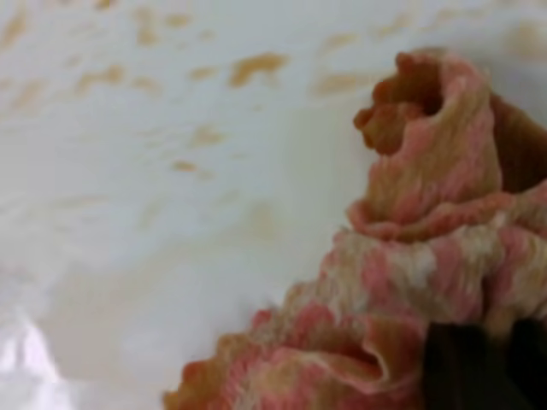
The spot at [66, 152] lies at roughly 17.4 cm from the camera.
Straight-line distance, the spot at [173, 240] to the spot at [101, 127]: 4.5 cm.
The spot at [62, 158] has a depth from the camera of 17.4 cm.
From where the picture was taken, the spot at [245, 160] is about 16.1 cm away.
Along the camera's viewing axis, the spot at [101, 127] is 17.2 cm out.
